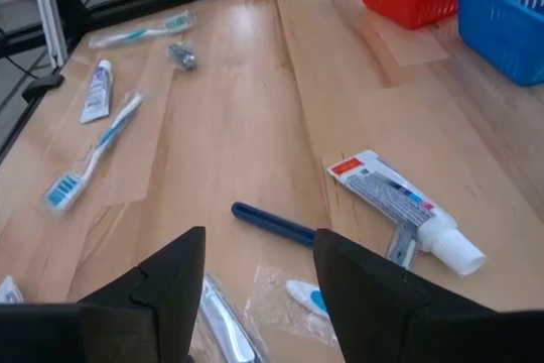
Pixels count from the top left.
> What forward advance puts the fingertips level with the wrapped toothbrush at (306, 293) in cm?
5.3
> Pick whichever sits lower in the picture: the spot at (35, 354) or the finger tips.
the spot at (35, 354)
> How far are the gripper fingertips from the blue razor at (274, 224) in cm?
10.6
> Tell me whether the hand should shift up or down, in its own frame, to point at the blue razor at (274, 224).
down
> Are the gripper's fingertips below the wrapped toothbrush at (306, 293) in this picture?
no
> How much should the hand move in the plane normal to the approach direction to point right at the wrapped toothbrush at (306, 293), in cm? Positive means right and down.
[+2.9, +6.5]
